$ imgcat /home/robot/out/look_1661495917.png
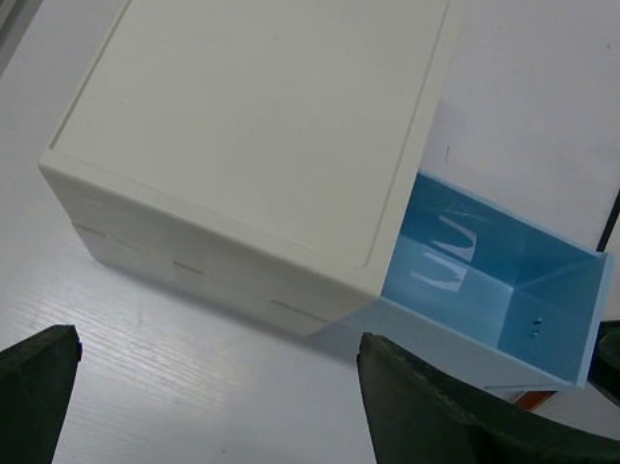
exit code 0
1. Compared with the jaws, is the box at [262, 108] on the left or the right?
Right
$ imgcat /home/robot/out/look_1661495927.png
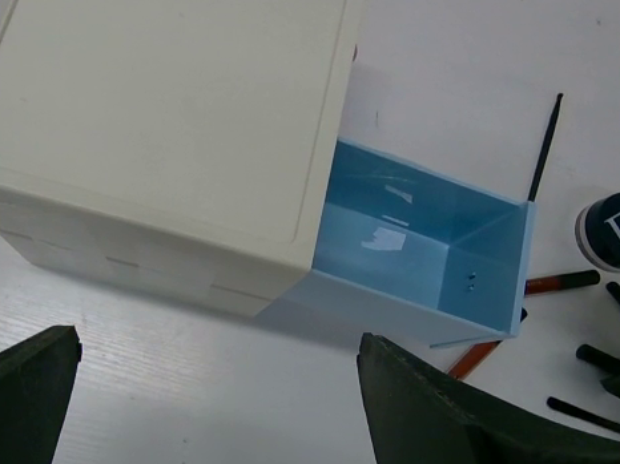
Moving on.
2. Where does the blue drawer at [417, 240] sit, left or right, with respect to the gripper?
Right
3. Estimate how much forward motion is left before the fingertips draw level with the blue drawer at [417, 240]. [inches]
~5.9 inches
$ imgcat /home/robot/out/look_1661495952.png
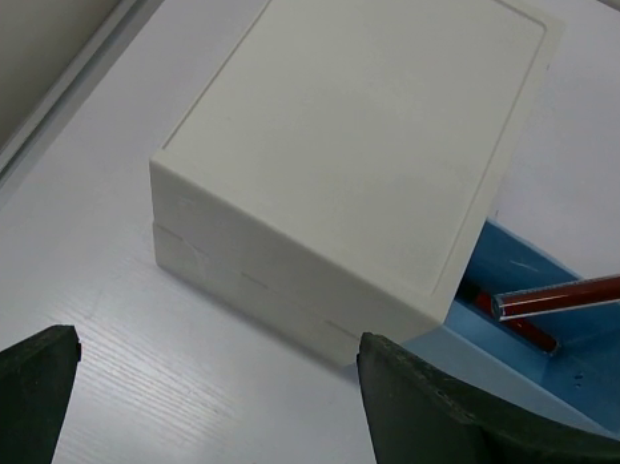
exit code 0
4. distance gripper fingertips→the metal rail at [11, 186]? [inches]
~13.4 inches
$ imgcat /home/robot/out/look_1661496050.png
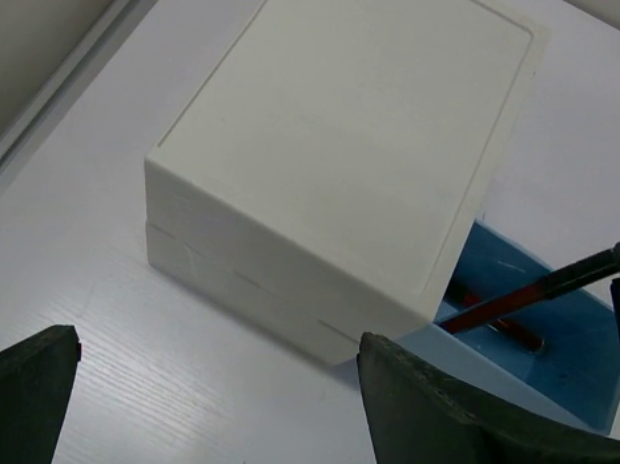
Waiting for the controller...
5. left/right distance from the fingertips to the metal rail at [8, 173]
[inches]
Left 7.2 inches
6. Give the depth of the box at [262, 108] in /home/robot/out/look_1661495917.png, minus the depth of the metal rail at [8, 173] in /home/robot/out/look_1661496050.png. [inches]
-6.8 inches
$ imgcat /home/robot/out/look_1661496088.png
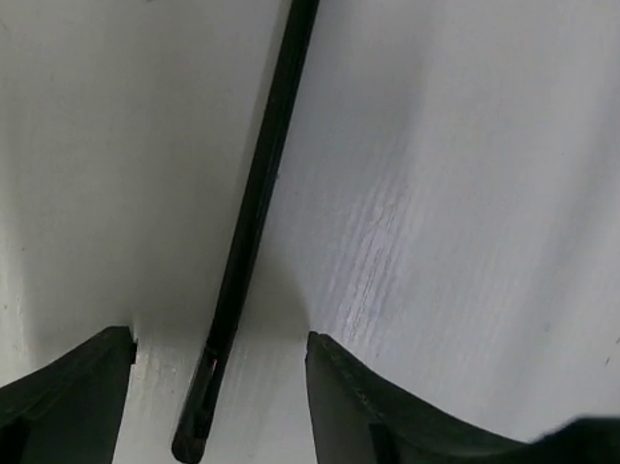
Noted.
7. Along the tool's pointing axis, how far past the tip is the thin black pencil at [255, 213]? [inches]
~0.8 inches
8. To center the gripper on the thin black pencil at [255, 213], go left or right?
Right
